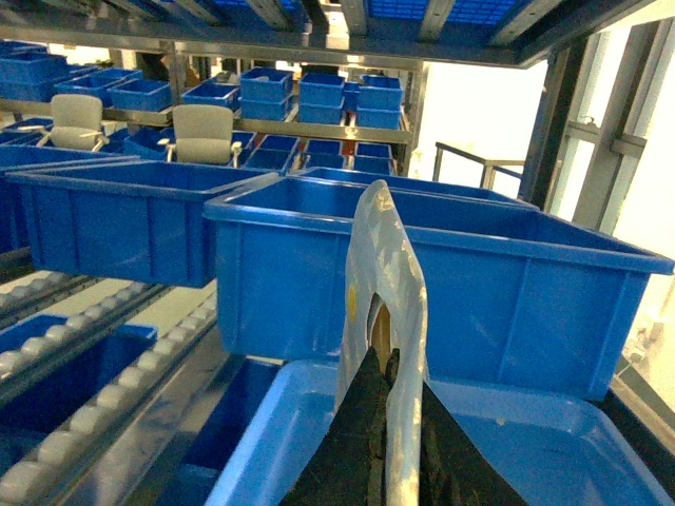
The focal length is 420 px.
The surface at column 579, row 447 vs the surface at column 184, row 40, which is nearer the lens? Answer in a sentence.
The closer one is the surface at column 579, row 447.

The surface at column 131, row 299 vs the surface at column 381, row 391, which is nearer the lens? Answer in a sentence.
The closer one is the surface at column 381, row 391.

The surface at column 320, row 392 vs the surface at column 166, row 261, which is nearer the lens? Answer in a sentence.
The closer one is the surface at column 320, row 392.

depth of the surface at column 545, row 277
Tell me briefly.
42.5 centimetres from the camera.

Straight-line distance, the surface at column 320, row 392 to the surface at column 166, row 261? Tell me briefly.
Roughly 40.8 centimetres.

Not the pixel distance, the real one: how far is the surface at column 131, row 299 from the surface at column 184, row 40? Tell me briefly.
64.3 centimetres or so.

